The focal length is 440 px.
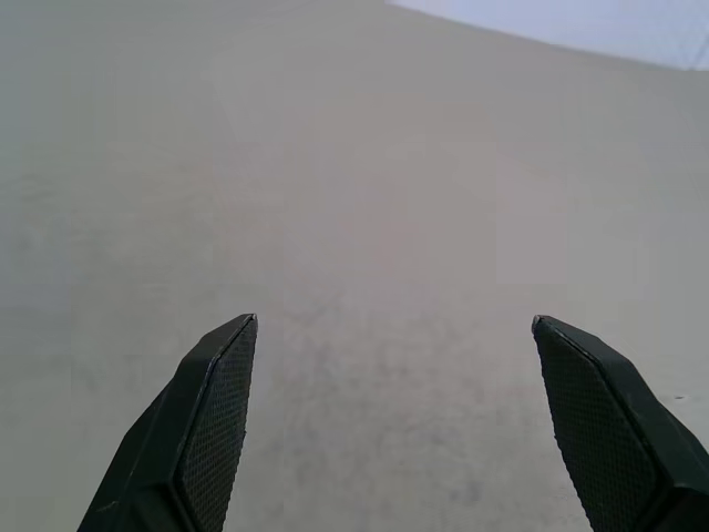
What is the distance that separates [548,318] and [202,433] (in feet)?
0.254

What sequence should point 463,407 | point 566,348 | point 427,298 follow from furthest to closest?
point 427,298 > point 463,407 > point 566,348

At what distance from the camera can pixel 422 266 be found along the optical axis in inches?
8.91

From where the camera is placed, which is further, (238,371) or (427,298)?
(427,298)

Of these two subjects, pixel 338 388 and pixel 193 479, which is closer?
pixel 193 479

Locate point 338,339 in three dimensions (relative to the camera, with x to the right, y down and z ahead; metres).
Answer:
(-0.004, 0.034, 0.188)

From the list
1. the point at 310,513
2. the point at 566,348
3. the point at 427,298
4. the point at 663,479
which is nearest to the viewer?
the point at 663,479

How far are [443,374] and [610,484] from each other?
0.353 ft

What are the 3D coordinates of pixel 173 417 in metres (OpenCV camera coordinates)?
(-0.028, 0.025, 0.069)

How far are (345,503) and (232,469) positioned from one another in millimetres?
72

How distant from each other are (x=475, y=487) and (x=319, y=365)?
72mm

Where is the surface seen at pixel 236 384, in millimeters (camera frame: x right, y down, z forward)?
(-23, 25, 89)

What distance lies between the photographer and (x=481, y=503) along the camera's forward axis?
0.464 ft

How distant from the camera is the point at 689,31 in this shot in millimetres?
557

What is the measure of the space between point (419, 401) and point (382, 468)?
30mm

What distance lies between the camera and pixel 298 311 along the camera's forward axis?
0.198 meters

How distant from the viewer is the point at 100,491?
59mm

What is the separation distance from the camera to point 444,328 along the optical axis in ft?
0.646

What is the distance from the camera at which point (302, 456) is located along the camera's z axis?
14.9 centimetres

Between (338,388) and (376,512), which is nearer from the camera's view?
(376,512)

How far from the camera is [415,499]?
143 mm

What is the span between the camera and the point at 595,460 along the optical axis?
0.077m
